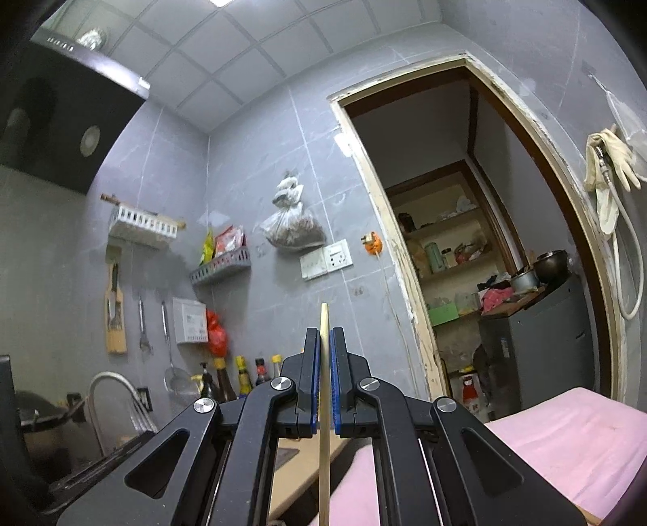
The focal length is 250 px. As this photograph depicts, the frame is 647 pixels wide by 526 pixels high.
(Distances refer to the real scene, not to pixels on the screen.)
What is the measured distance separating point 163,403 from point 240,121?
1.403m

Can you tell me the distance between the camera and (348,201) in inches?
31.84

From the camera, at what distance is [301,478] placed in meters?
0.345

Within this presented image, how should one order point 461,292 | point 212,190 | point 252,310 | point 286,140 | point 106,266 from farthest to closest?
1. point 461,292
2. point 212,190
3. point 286,140
4. point 252,310
5. point 106,266

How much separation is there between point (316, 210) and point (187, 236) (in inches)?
22.93

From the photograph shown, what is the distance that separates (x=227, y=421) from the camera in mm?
64

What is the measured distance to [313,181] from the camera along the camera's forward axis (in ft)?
2.888

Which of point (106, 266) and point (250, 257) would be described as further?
point (250, 257)

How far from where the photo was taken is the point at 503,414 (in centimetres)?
95.8

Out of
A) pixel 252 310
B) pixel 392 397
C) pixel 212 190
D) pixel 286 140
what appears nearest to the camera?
pixel 392 397

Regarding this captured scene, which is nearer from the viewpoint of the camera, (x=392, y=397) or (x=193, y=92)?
(x=392, y=397)

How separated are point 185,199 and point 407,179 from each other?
179.2cm

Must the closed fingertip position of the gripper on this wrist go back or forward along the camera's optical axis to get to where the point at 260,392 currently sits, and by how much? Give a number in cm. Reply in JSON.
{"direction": "back", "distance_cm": 5.5}

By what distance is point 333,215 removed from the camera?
0.820 meters

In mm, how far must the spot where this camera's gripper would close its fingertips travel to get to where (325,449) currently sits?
60

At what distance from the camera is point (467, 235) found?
1805 millimetres

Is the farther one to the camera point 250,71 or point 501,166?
point 501,166

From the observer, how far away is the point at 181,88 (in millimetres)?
915

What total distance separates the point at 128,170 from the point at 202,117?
0.675 m

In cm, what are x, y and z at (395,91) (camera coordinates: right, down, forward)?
(34.5, -82.8, 89.8)

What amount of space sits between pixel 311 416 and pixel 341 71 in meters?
1.361

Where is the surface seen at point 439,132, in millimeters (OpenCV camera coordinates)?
(968, -1129, 1638)

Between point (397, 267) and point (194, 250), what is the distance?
0.830 m

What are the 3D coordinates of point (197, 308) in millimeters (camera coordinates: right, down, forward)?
(-451, 139, 828)

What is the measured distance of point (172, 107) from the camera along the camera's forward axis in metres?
1.004

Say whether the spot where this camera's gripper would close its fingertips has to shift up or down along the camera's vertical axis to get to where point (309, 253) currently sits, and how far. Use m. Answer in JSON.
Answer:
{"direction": "up", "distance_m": 0.092}

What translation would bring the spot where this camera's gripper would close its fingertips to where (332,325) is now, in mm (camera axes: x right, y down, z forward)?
(35, 132, 624)
